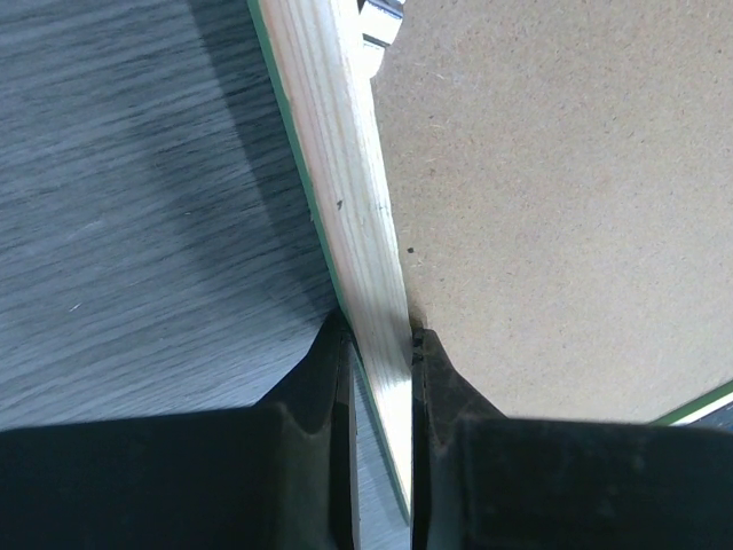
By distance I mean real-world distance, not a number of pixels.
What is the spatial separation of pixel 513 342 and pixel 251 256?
10.6 centimetres

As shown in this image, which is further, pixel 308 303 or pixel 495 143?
pixel 308 303

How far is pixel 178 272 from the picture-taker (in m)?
0.121

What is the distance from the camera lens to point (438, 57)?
103 millimetres

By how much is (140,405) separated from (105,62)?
9.5 cm

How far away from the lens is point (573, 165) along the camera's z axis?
134 millimetres

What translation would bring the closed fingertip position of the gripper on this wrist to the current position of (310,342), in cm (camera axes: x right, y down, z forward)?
(-2.4, 0.2, 0.3)

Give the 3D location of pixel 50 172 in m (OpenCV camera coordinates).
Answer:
(-0.060, -0.019, 0.098)

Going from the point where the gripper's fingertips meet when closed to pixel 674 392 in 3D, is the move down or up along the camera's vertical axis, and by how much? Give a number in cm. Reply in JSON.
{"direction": "down", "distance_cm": 4.9}

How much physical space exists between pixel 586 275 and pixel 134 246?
14.1cm

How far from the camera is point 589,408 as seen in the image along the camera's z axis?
9.69 inches

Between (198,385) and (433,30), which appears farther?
(198,385)

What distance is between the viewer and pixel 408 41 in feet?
0.323

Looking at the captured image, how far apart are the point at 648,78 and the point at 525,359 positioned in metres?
0.111

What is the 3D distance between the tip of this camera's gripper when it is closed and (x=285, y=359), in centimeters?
3.3

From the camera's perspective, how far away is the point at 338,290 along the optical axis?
13.3 cm

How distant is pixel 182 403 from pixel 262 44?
0.345ft

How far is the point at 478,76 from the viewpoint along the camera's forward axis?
108 millimetres

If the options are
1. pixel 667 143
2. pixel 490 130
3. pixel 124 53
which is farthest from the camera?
pixel 667 143

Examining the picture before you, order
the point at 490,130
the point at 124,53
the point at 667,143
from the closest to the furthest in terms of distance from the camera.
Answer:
the point at 124,53 → the point at 490,130 → the point at 667,143

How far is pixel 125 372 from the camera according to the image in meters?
0.135

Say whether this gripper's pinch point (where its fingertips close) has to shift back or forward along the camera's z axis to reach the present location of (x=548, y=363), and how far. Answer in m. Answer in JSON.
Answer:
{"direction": "forward", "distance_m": 0.053}

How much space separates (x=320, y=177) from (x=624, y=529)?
0.296ft

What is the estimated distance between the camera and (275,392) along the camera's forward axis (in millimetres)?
93

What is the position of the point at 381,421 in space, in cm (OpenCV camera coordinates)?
(0.6, 5.1, 17.4)

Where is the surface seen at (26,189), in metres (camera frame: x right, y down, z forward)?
(-0.064, -0.016, 0.098)

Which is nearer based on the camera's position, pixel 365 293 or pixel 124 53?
pixel 124 53
